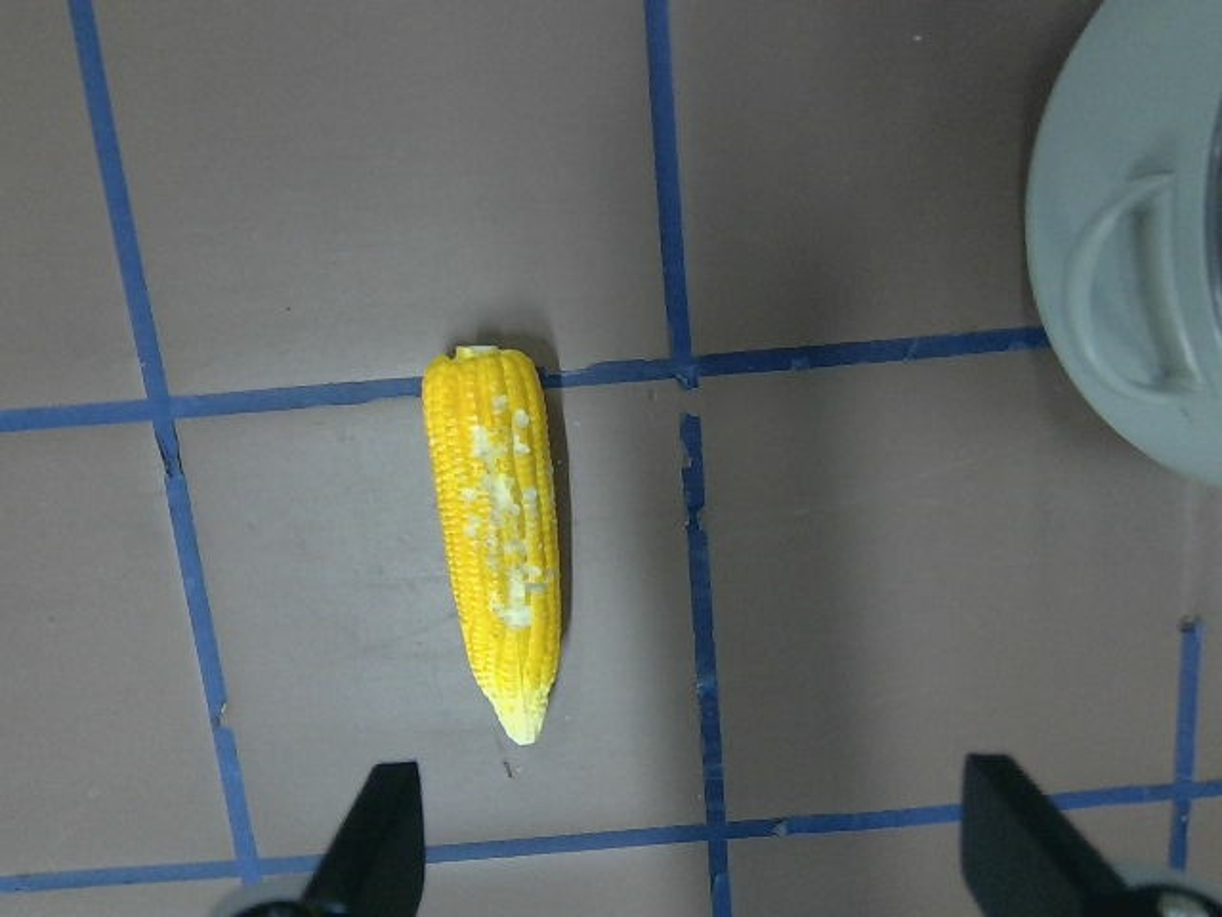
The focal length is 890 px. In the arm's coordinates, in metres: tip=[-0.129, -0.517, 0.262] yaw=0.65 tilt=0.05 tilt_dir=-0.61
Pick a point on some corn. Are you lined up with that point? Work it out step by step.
Corn: at (485, 421)
Spot straight below the gripper: (637, 495)
Gap right in the image ≈ -0.063 m
Gap up in the image ≈ 0.041 m
Image right, in the arm's axes = (cos(yaw), sin(yaw)) = (cos(0.65), sin(0.65)) = (0.796, 0.605)
Image up, in the arm's axes = (-sin(yaw), cos(yaw)) = (-0.605, 0.796)
Move = gap right × image right + gap up × image up = -0.063 × (0.796, 0.605) + 0.041 × (-0.605, 0.796) = (-0.075, -0.005) m
Target = tip + move = (-0.129, -0.517) + (-0.075, -0.005) = (-0.204, -0.522) m
Length of the move = √((-0.075)² + (-0.005)²) = 0.075 m
Lined up (within 0.02 m)? 0.075 ≥ 0.02, so no
